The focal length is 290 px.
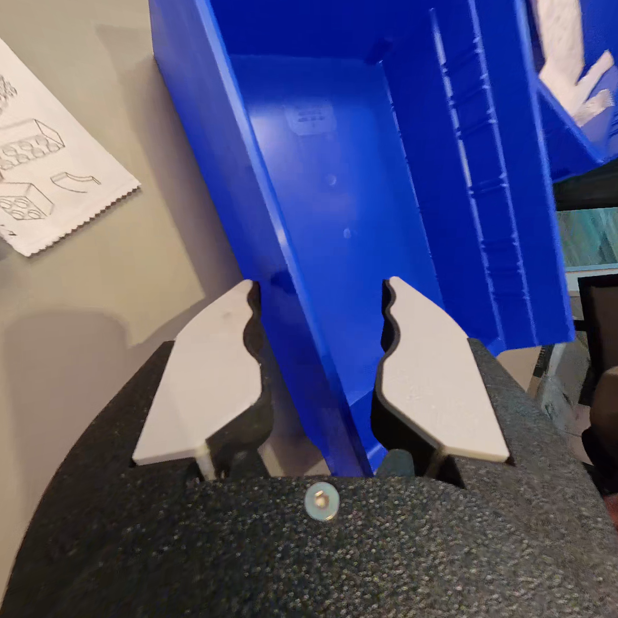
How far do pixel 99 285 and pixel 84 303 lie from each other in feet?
0.038

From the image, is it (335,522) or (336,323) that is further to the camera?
(336,323)

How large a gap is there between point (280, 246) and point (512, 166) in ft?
0.688

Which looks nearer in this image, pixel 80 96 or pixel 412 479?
pixel 412 479

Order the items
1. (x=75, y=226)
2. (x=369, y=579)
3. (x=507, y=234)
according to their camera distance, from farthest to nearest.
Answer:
(x=507, y=234) → (x=75, y=226) → (x=369, y=579)

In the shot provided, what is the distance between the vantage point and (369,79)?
0.789ft

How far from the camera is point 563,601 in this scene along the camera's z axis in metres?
0.039

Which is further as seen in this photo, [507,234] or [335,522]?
[507,234]

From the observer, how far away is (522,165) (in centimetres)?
20.1

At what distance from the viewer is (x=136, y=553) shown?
46 millimetres

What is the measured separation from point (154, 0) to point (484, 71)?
205mm

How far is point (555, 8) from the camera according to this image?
12.66 inches

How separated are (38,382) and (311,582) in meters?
0.169

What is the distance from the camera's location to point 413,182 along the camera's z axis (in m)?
0.268

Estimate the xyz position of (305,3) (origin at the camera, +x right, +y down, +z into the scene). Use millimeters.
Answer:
(-1, -179, 166)

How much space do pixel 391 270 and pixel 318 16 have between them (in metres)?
0.183

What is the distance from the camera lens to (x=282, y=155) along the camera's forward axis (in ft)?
0.674

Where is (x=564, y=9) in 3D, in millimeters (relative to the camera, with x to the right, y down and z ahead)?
(315, -369, 332)

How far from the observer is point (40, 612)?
45 millimetres

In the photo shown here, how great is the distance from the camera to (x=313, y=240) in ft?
0.721

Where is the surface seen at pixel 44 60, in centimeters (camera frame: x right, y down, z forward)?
(-12.7, -12.1, 14.6)

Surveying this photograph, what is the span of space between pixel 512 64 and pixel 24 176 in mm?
289

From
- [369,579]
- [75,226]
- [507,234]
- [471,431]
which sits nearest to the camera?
[369,579]
